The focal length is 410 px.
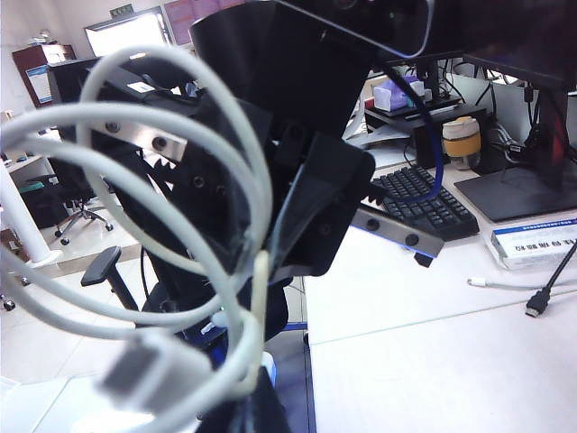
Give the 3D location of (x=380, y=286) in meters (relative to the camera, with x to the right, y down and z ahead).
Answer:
(0.145, 0.120, 0.690)

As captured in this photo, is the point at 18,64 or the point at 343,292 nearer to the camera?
the point at 343,292

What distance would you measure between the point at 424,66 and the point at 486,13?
0.45 metres

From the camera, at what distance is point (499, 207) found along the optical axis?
824 mm

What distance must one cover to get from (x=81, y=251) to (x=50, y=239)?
579 mm

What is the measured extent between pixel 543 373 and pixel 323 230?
0.44 meters

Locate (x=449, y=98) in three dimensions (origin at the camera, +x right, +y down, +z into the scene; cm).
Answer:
(48.3, -36.1, 127.9)

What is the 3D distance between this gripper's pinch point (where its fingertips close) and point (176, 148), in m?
0.11

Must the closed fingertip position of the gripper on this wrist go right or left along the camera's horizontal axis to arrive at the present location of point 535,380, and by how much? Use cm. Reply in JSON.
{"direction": "right", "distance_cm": 27.7}

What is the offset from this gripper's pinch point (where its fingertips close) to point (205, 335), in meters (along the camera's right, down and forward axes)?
(-0.099, 0.109, 0.405)

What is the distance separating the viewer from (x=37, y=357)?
7.328 ft

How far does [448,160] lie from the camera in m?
1.14

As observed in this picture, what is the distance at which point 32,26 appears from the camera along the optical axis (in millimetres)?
5340

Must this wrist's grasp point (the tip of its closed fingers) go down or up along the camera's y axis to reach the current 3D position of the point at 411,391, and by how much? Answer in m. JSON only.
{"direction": "down", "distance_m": 0.170}

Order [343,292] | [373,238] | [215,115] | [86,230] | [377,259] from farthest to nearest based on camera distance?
[86,230] → [373,238] → [377,259] → [343,292] → [215,115]

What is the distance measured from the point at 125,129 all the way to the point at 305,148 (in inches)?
3.02

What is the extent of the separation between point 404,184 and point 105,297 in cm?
234.1

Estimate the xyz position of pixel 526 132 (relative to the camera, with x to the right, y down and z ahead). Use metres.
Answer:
(0.573, -0.204, 1.014)

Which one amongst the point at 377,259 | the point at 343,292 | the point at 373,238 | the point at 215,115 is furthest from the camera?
the point at 373,238

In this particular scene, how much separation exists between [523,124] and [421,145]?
24.7 centimetres

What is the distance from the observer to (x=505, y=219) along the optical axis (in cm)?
78.5

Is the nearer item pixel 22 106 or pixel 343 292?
pixel 343 292

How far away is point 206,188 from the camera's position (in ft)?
0.58

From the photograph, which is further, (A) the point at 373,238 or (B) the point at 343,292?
(A) the point at 373,238

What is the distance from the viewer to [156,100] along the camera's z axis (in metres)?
0.38

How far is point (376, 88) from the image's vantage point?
142.1 cm

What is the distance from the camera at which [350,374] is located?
0.53 metres
